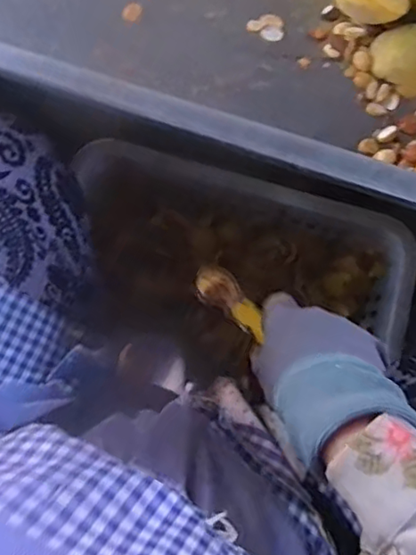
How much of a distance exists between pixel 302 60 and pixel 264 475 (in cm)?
31.5

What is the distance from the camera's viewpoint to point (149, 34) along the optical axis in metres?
0.467

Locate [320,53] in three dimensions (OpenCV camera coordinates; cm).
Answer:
(9.4, -18.5, 46.1)

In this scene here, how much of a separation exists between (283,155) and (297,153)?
1.0 centimetres

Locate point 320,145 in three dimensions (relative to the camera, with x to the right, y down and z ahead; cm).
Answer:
(7.9, -9.2, 39.7)

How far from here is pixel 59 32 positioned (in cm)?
46.8

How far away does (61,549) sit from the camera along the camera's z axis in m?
0.254

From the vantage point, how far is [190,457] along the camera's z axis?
39.3cm

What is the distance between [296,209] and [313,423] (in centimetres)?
35.6

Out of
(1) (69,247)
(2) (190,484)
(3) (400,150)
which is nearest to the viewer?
(2) (190,484)

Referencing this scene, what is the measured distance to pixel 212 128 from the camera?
0.405 meters

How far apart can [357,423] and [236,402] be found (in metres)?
0.164

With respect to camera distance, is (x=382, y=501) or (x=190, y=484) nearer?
(x=382, y=501)

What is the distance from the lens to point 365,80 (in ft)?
1.482

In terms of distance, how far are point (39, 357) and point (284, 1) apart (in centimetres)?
35.5

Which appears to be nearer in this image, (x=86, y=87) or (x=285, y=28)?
(x=86, y=87)

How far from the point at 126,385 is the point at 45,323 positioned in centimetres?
8.0

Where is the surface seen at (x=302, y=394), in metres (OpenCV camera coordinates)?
(0.055, 0.066, 0.359)

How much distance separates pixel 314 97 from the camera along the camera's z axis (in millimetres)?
457

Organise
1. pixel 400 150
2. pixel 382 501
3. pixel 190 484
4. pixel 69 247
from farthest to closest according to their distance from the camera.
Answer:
pixel 69 247 → pixel 400 150 → pixel 190 484 → pixel 382 501

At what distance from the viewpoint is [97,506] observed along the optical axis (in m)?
0.276

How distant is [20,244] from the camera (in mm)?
476

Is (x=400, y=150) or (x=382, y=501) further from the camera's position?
(x=400, y=150)
